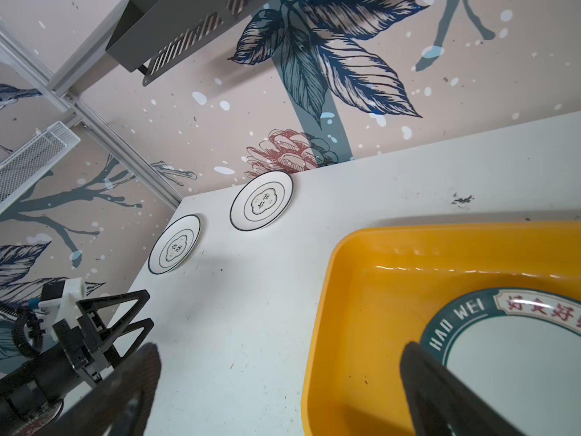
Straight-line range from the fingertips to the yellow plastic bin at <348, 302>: 0.28 meters.
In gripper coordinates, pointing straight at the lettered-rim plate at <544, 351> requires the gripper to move down.
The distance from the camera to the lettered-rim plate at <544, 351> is 0.21 meters.
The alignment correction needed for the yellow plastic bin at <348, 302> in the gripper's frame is 0.10 meters right and 0.17 meters down.
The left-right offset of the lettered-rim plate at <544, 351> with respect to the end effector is 0.23 meters right.
